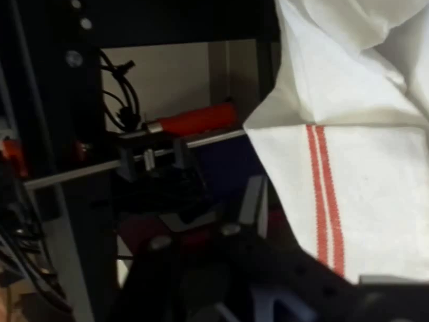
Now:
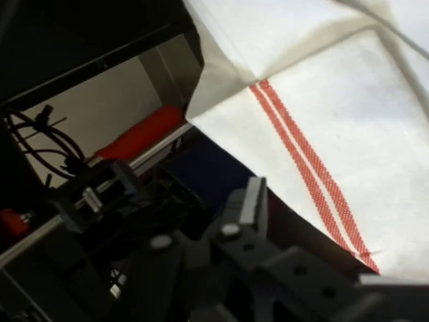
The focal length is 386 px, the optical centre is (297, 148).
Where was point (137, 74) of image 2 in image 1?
[200, 56]
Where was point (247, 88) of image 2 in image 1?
[303, 125]
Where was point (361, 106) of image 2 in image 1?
[389, 182]
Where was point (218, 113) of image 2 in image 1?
[271, 134]
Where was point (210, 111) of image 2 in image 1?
[265, 129]
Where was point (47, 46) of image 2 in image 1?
[160, 21]
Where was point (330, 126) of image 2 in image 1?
[357, 186]
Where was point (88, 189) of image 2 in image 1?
[149, 150]
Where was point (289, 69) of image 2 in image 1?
[345, 128]
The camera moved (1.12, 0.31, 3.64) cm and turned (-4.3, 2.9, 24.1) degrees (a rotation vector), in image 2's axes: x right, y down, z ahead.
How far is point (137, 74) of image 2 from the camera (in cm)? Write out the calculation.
Same point in image 1: (200, 56)
Lens distortion: small
With the camera's turn undone = (200, 56) rotated by (4.3, -2.9, -24.1) degrees = (141, 78)
Disparity in x = 141 - 137 = 4 px, too small to triangulate
Estimated depth: about 192.1 cm
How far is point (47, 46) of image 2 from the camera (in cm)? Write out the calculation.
Same point in image 1: (160, 21)
Lens distortion: small
With the camera's turn undone = (160, 21) rotated by (4.3, -2.9, -24.1) degrees = (86, 61)
Disparity in x = 86 - 47 = 39 px
Pixels from centre = 86 - 297 = -211 px
Depth = (focal length * move right - pixels from centre * move ahead) / disparity = (386 * 1.12 - (-211) * 3.64) / 39 = (432.32 - (-768.04)) / 39 = 1200.36 / 39 = 30.8 cm
